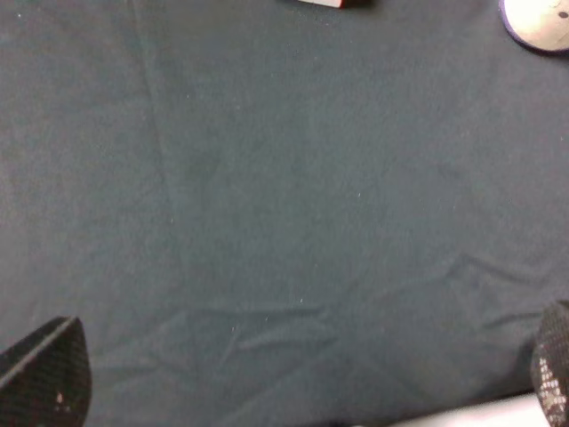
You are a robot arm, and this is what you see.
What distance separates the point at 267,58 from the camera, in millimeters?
Around 358 millimeters.
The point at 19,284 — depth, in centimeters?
33.6 centimeters, roughly.
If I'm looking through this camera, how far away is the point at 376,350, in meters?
I'd estimate 0.341 meters.
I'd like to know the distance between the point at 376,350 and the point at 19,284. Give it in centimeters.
Close to 22.5 centimeters.
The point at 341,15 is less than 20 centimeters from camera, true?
no
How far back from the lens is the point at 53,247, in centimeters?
The camera is 33.9 centimeters from the point at 53,247.
